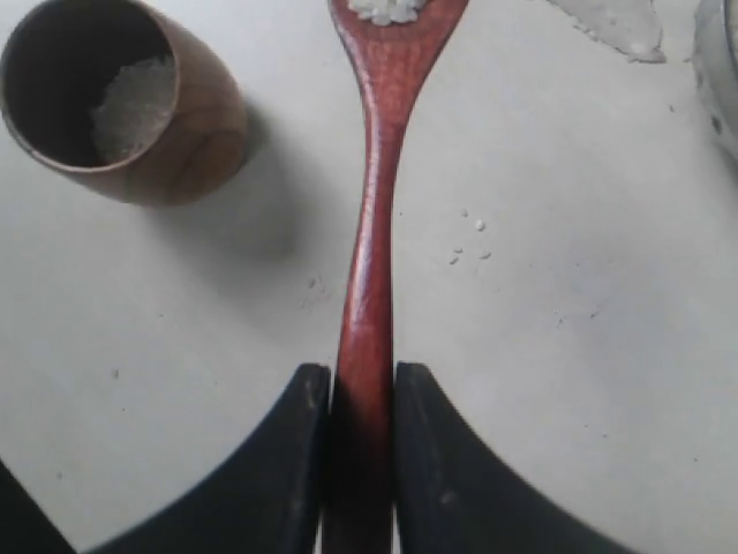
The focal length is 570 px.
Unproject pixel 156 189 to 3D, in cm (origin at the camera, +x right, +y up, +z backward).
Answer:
(-7.8, 2.3, -21.2)

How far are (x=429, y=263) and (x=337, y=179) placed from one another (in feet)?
0.190

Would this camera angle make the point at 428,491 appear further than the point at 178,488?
No

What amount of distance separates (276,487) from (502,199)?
0.205 meters

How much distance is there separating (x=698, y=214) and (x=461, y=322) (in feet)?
0.366

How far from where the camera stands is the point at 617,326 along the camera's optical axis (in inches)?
9.81

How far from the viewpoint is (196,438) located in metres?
0.264

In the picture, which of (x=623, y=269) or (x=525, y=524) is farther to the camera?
(x=623, y=269)

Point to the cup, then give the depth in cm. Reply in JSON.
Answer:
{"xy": [121, 103], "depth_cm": 24.1}

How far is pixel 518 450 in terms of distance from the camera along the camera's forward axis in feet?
0.821

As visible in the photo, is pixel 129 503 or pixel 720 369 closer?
pixel 720 369

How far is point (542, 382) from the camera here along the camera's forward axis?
0.823 ft

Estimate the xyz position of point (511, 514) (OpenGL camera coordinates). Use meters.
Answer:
(0.017, -0.031, -0.067)

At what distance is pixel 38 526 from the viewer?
270 mm

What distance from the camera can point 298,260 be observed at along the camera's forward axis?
26.4 cm

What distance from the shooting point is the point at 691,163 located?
0.818ft

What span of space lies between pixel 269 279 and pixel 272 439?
183 millimetres

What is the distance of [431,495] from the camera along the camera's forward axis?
0.236ft

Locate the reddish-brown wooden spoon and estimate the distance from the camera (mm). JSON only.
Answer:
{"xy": [371, 247], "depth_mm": 109}
